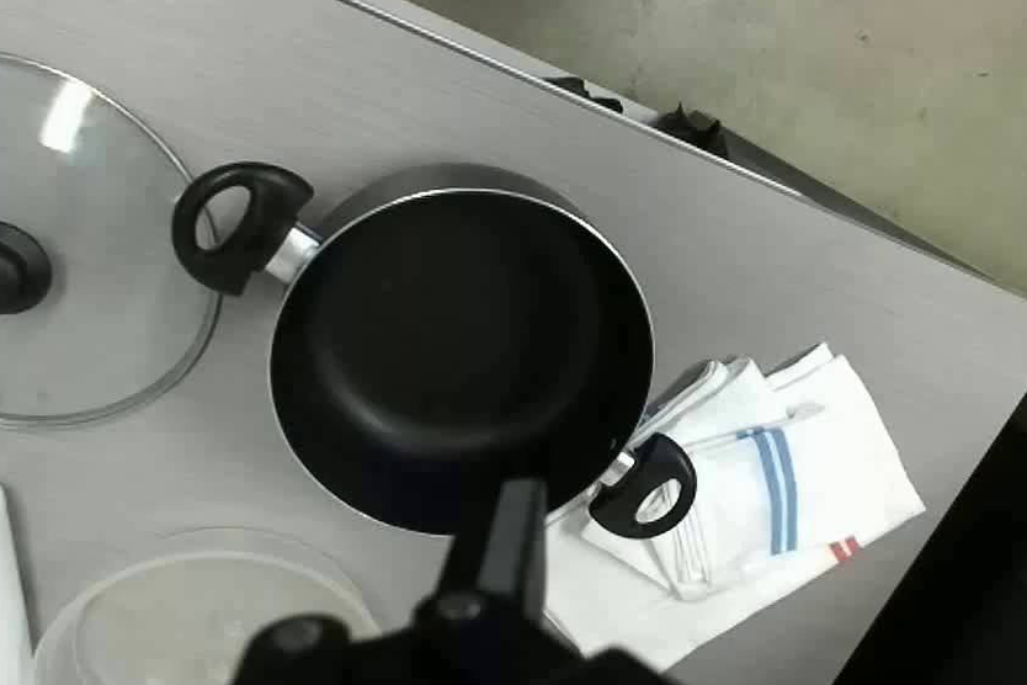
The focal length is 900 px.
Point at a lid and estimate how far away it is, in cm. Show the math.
Location: (95, 297)
Edge pixels: (25, 60), (25, 425)
Apparent size = 425 − 60 = 365 px
True size ≈ 24.2 cm
Depth = focal length × true size / apparent size = 900 × 24.2 / 365 = 59.7 cm
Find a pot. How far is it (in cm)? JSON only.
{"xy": [458, 339], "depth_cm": 65.3}
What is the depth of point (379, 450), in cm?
66.2
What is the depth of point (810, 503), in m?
0.763
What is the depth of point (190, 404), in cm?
64.7
